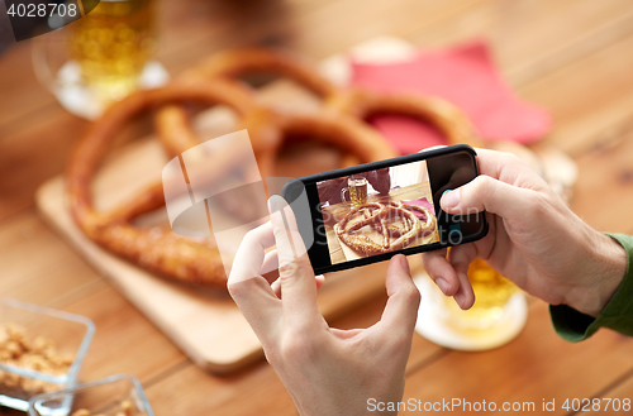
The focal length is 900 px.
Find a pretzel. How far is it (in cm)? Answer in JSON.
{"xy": [119, 218], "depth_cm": 73.9}
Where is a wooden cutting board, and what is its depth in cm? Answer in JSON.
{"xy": [184, 304], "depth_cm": 71.1}
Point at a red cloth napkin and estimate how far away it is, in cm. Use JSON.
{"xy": [458, 89], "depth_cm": 86.7}
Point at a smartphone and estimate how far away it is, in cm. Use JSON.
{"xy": [384, 208], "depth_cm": 58.8}
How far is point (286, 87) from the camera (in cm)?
88.3
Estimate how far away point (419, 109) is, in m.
0.816
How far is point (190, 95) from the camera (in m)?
0.823
